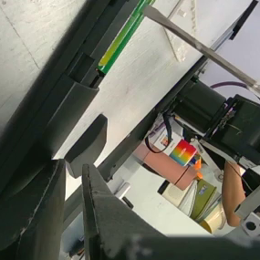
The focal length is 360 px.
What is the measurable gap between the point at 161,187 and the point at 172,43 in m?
2.860

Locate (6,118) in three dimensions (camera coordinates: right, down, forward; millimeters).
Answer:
(-41, -4, 115)

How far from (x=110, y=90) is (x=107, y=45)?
3.51 inches

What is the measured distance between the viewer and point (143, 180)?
303.0 centimetres

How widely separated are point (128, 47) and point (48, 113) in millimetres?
82

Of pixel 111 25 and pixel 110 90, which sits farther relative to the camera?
pixel 110 90

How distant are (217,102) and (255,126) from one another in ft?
0.196

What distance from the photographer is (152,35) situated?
214 millimetres

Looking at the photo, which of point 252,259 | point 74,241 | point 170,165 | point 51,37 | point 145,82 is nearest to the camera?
point 252,259

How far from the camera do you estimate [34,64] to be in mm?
108

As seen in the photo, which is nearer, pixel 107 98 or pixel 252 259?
pixel 252 259

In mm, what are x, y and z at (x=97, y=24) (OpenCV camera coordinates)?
(-11, -35, 116)

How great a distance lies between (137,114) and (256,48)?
50.9 cm

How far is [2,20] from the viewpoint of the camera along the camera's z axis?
0.081m

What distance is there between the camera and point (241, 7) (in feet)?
1.908

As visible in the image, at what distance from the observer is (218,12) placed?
0.394 metres

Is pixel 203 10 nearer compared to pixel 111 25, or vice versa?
pixel 111 25

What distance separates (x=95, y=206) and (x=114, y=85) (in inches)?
4.90

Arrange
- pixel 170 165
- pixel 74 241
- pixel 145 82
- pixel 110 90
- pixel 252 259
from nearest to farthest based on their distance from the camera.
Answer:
pixel 252 259, pixel 110 90, pixel 145 82, pixel 74 241, pixel 170 165

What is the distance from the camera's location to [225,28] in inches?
22.99

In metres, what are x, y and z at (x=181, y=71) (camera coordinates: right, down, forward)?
(0.059, -0.070, 0.438)

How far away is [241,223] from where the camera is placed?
1003 millimetres

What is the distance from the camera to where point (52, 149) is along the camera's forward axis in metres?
0.139
